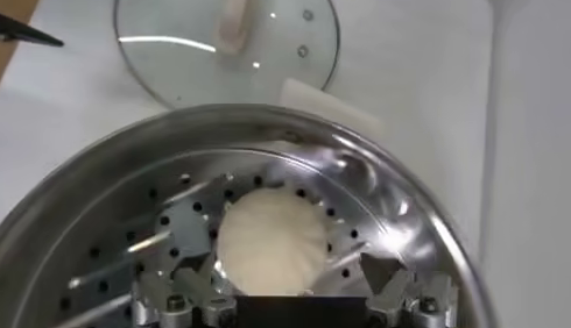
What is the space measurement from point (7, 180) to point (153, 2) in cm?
26.4

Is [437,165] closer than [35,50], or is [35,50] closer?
[35,50]

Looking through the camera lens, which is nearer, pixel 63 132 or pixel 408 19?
pixel 63 132

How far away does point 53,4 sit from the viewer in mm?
440

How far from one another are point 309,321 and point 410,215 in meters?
0.122

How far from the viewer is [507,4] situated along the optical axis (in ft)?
1.973

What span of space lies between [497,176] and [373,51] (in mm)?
234

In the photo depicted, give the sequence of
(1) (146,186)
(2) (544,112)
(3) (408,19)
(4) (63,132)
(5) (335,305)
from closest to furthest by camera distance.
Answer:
1. (5) (335,305)
2. (1) (146,186)
3. (4) (63,132)
4. (2) (544,112)
5. (3) (408,19)

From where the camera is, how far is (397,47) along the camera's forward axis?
54.1 cm

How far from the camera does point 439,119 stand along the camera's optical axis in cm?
52.9

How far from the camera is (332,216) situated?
291 millimetres

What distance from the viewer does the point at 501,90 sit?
1.824 ft

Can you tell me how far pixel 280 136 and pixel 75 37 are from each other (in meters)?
0.322

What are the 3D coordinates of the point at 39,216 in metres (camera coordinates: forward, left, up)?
(0.191, 0.128, -0.027)

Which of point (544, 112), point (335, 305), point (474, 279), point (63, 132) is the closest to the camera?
point (335, 305)

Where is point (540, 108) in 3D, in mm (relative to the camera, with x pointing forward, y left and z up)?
(481, -314, 68)

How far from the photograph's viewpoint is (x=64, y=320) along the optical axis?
0.780ft

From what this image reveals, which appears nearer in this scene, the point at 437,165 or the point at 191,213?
the point at 191,213

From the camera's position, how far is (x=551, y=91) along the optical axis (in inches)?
18.57

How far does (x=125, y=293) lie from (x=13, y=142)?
0.827ft

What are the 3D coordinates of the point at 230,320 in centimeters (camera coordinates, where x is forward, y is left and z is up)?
(14.4, 2.1, -6.0)

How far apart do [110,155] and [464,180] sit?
1.492ft

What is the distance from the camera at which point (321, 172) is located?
289 millimetres
